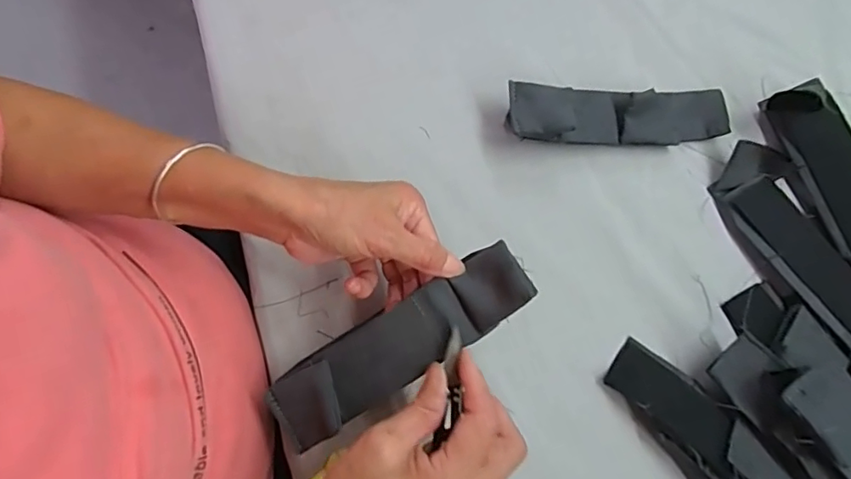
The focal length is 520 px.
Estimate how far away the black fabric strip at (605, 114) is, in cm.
42.7
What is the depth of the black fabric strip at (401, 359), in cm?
32.8
